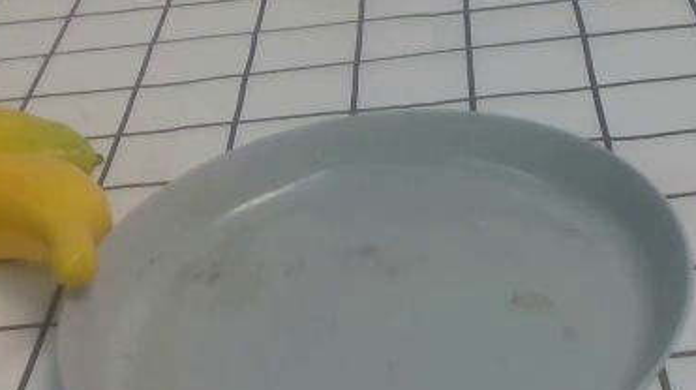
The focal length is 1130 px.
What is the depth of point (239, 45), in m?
0.523
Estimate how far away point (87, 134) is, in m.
0.477
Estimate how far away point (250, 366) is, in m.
0.348
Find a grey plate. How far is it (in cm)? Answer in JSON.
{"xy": [378, 321], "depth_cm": 35.7}
